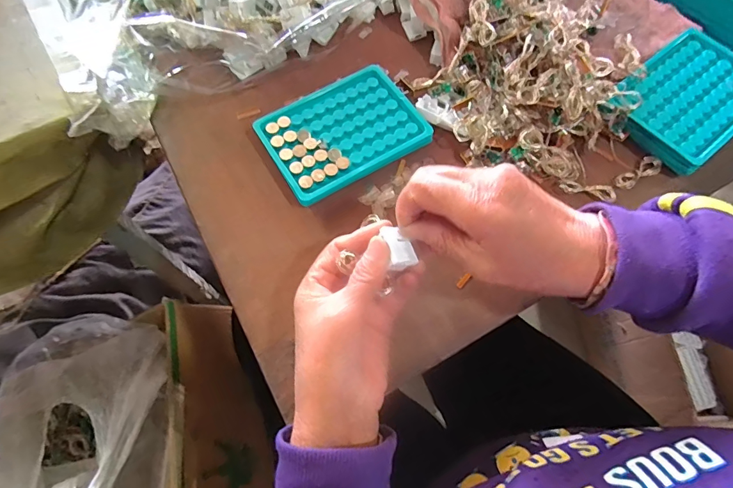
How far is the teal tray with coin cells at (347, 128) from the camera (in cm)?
37.4
